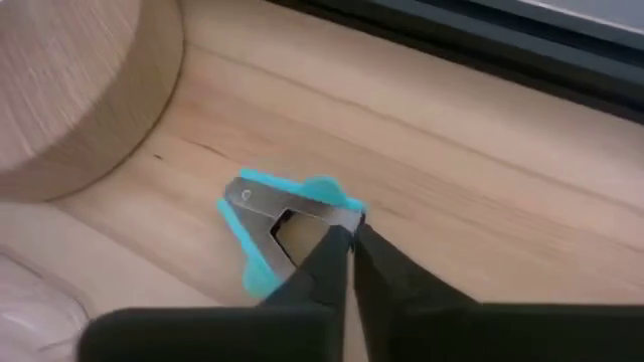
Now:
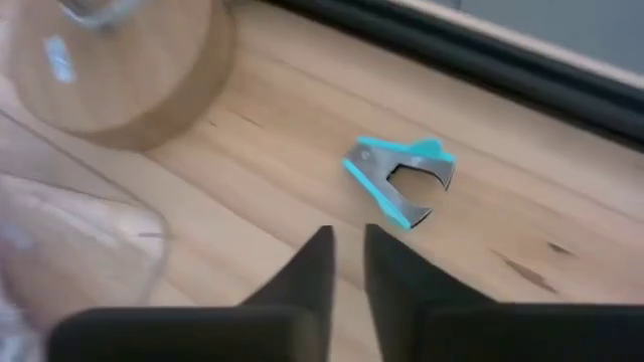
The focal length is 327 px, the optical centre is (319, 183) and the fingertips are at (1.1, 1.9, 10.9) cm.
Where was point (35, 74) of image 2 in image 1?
out of view
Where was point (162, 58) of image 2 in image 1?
[69, 73]
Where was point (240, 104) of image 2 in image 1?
[195, 126]
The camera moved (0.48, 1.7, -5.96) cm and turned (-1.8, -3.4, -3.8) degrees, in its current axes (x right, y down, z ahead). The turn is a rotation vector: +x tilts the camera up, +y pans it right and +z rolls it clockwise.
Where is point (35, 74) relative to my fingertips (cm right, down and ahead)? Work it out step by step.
In image 1: out of view, so can't triangulate
Depth ≈ 20.1 cm
Right of the camera ≈ -17.6 cm
Down from the camera ≈ -6.8 cm
From the fingertips = (right, down, depth) − fingertips = (-17.6, -6.8, 20.1) − (1.1, 1.9, 10.9) = (-18.7, -8.7, 9.2) cm
Would closing now pinch that exact spot? no
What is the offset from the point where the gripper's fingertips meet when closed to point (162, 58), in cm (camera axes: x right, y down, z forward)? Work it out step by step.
In image 1: (69, 73)
Lens distortion: small
With the camera's turn undone = (69, 73) rotated by (1.8, 3.4, 3.8) degrees = (104, 51)
Disparity in x = 104 − 162 = -58 px
Pixels from centre = 104 − 319 = -215 px
Depth = (focal length × move right − pixels from centre × move ahead) / disparity = (327 × 0.48 − (-215) × (-5.96)) / (-58) = (156.96 − 1281.4) / (-58) = -1124.44 / (-58) = 19.4 cm
Right of the camera = (x − centre x) × depth / focal length = (162 − 319) × 19.4 / 327 = -9.3 cm
Down from the camera = (y − centre y) × depth / focal length = (58 − 183) × 19.4 / 327 = -7.4 cm
From the fingertips = (right, down, depth) − fingertips = (-9.3, -7.4, 19.4) − (1.1, 1.9, 10.9) = (-10.4, -9.3, 8.5) cm
Would closing now pinch that exact spot? no
